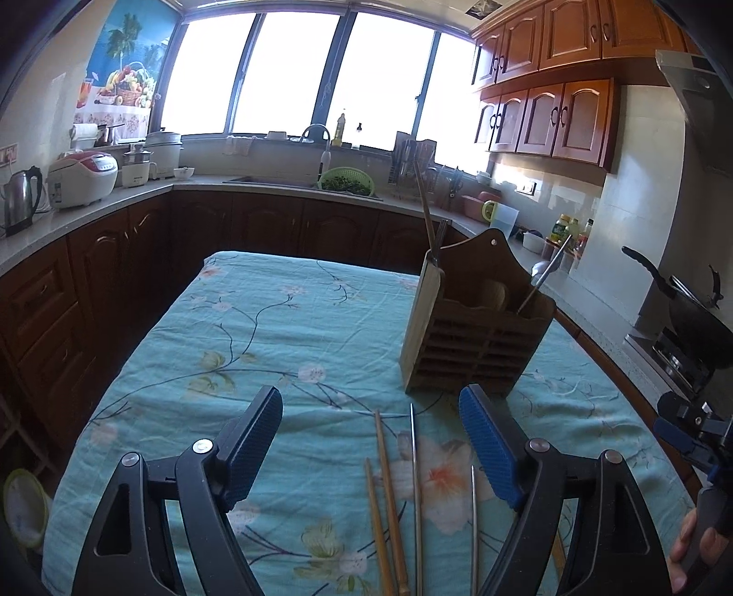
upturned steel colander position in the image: Upturned steel colander not visible.
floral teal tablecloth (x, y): (274,330)
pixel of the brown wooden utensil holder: (476,339)
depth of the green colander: 1462 mm.
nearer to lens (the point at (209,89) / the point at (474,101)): The point at (209,89).
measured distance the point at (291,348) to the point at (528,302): 282 mm.
